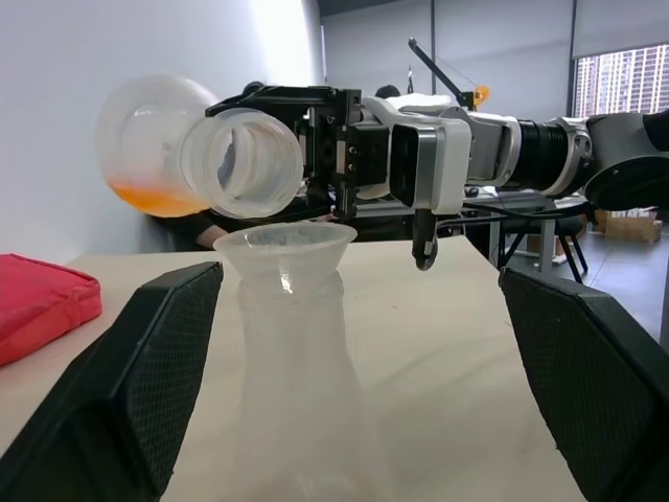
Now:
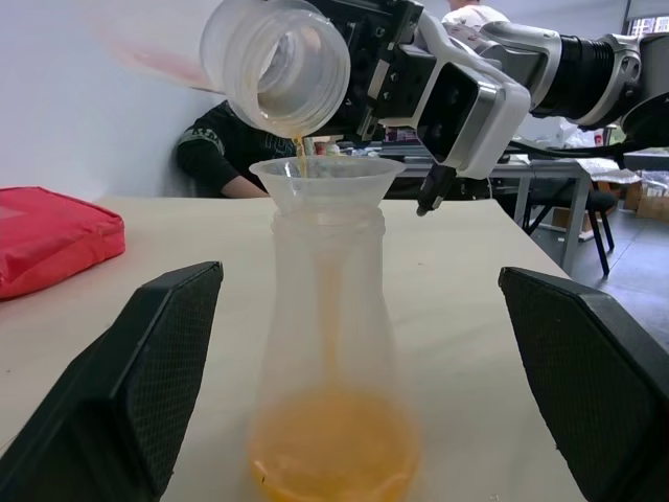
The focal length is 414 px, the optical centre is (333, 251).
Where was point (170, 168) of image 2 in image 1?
[146, 223]
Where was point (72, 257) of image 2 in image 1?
[47, 325]
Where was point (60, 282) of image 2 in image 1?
[34, 351]
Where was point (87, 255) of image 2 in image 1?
[63, 321]
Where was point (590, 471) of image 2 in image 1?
on the gripper
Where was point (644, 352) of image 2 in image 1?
on the gripper
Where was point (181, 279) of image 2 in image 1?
on the gripper
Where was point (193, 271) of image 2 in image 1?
on the gripper
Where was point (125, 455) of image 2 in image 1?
on the gripper
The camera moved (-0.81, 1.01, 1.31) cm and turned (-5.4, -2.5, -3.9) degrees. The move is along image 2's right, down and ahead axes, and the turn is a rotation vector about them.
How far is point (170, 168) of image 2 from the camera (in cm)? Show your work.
Match in image 1: (146, 223)
Lens distortion: small
With the camera's turn undone = (146, 223) rotated by (5.4, 2.5, 3.9) degrees = (169, 172)
Disparity in y = 172 − 168 = 4 px, too small to triangulate
Depth by eye ≈ 104.4 cm
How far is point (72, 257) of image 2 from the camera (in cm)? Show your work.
Match in image 1: (47, 325)
Lens distortion: small
With the camera's turn undone = (47, 325) rotated by (5.4, 2.5, 3.9) degrees = (73, 266)
Disparity in y = 266 − 257 = 9 px, too small to triangulate
Depth by eye ≈ 44.8 cm
